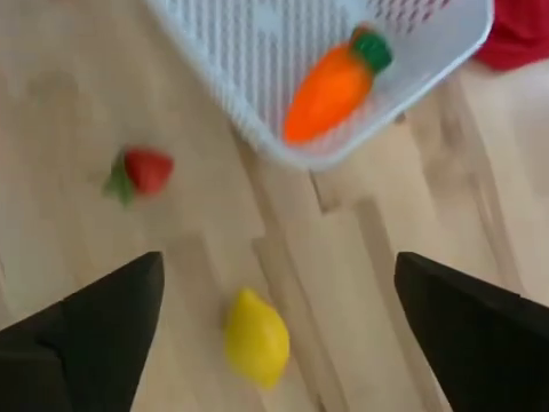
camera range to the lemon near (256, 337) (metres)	0.235
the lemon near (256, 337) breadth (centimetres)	5.0
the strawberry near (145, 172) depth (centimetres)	24.0
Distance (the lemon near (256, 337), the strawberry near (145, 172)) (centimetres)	12.7
